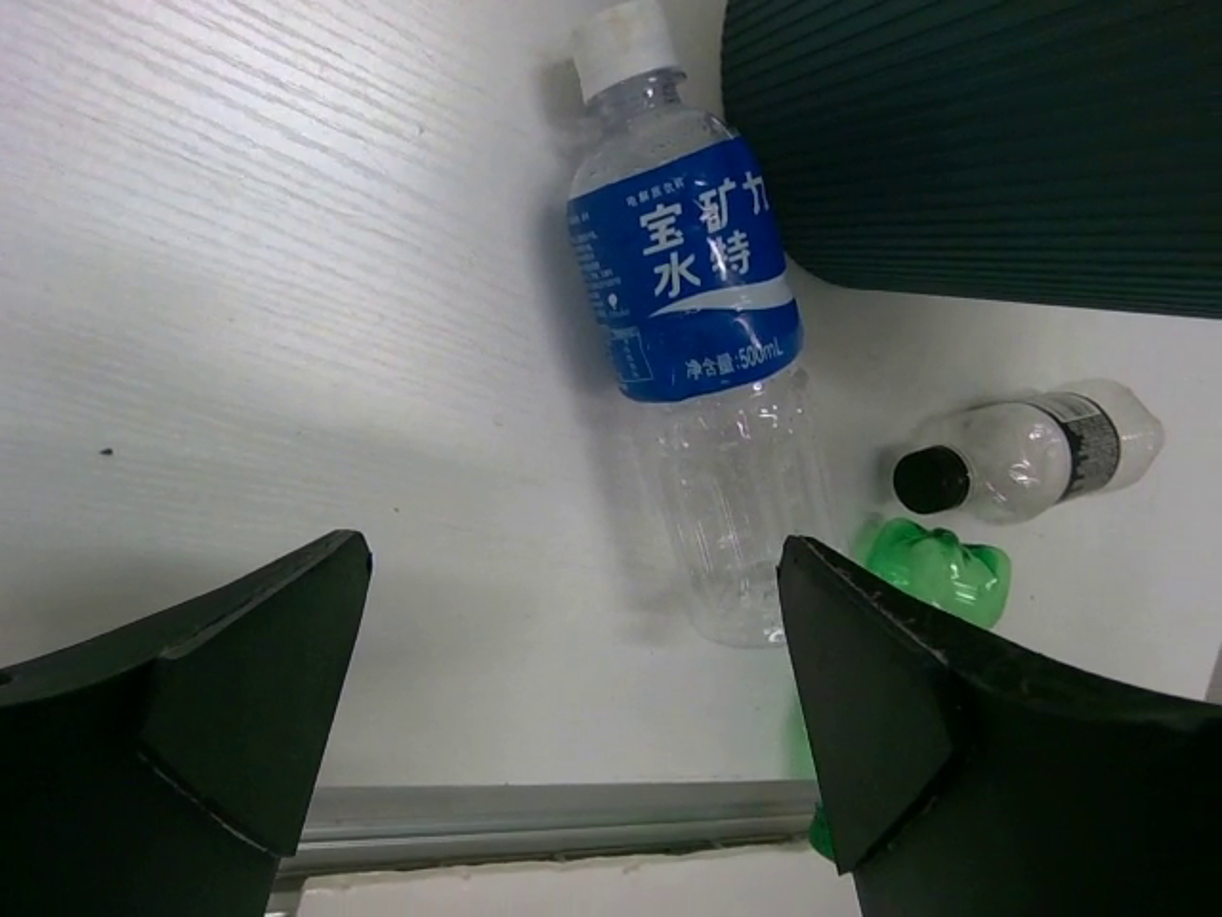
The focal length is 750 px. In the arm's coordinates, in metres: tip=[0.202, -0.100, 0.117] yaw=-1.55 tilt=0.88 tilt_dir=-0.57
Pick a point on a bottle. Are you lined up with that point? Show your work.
Bottle: at (1007, 459)
Spot straight below the gripper: (394, 465)
Gap right in the image ≈ 0.269 m
Gap up in the image ≈ -0.017 m
Image right, in the arm's axes = (cos(yaw), sin(yaw)) = (cos(-1.55), sin(-1.55)) = (0.021, -1.000)
Image up, in the arm's axes = (-sin(yaw), cos(yaw)) = (1.000, 0.021)
Move = gap right × image right + gap up × image up = 0.269 × (0.021, -1.000) + (-0.017) × (1.000, 0.021) = (-0.011, -0.269) m
Target = tip + move = (0.202, -0.100) + (-0.011, -0.269) = (0.191, -0.369) m
Length of the move = √((-0.011)² + (-0.269)²) = 0.269 m
Lined up (within 0.02 m)? 0.269 ≥ 0.02, so no
